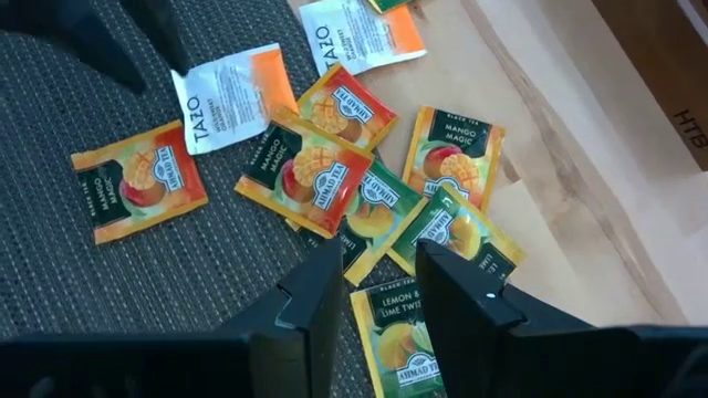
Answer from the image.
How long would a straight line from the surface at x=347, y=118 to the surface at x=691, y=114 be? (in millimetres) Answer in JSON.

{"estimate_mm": 252}

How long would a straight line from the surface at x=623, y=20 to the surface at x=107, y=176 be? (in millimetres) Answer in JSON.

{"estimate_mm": 397}

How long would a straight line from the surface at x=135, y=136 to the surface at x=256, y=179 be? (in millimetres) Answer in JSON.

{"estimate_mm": 91}

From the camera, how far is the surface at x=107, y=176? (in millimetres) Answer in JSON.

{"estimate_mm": 243}

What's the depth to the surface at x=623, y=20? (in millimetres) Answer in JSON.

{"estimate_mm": 275}

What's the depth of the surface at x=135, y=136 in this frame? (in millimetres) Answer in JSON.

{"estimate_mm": 250}

